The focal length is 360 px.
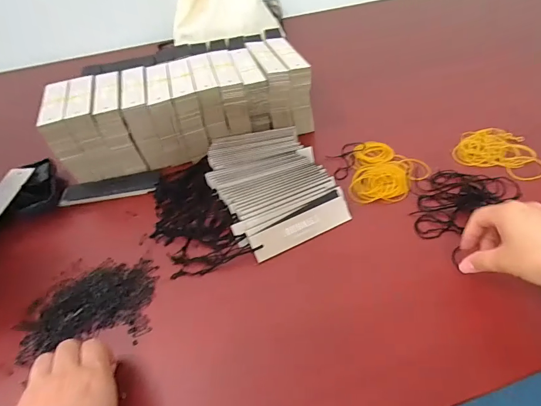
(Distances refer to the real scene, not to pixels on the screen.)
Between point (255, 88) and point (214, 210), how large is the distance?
185mm

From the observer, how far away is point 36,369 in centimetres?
31.1

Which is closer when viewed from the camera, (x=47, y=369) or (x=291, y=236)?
(x=47, y=369)

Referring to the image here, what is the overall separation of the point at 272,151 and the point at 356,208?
15.6 centimetres

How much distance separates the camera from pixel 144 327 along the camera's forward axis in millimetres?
388

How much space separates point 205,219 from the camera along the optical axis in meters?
0.477

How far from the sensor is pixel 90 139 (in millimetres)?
531

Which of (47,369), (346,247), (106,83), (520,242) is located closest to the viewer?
(520,242)

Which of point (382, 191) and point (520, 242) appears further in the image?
point (382, 191)

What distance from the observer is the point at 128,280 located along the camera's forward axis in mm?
432

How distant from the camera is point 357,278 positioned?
40.8cm

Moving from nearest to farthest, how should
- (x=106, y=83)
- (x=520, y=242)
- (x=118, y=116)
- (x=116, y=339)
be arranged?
(x=520, y=242)
(x=116, y=339)
(x=118, y=116)
(x=106, y=83)

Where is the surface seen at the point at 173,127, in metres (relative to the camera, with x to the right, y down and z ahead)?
(-0.134, -0.106, 0.532)

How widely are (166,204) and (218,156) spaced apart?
0.098m

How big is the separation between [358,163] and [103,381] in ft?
1.287

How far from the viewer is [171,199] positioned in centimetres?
51.5

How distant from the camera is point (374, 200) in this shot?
453 mm

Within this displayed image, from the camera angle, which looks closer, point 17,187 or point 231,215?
point 231,215

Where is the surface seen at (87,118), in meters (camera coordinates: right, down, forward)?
(-0.237, -0.111, 0.509)

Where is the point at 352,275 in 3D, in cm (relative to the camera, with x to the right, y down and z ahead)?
(9.7, 8.5, 41.1)

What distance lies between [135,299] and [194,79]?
315 millimetres

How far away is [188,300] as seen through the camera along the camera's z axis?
1.315 ft

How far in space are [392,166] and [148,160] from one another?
35.8cm
